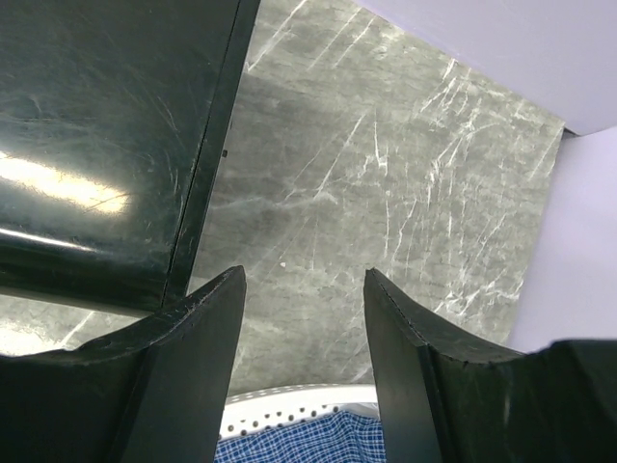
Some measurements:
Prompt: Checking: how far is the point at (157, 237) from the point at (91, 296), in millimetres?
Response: 36

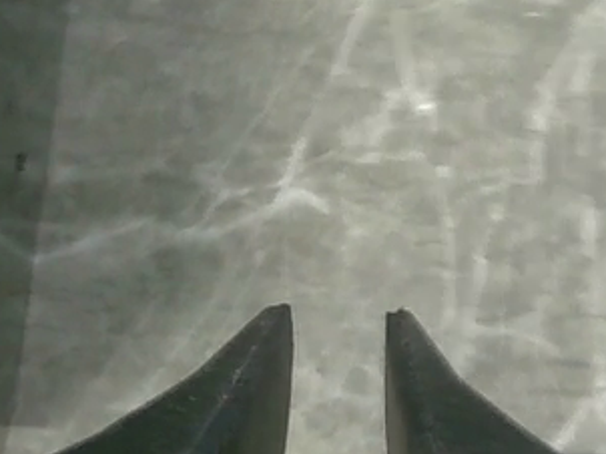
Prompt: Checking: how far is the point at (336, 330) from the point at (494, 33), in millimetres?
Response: 150

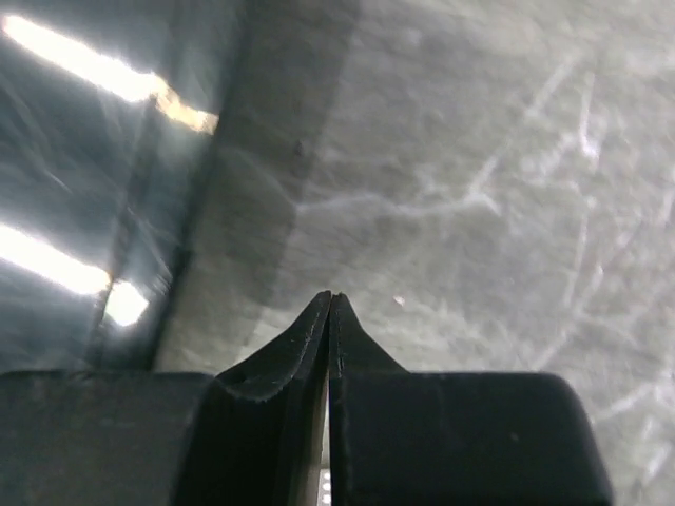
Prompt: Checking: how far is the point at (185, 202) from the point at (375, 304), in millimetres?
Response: 126

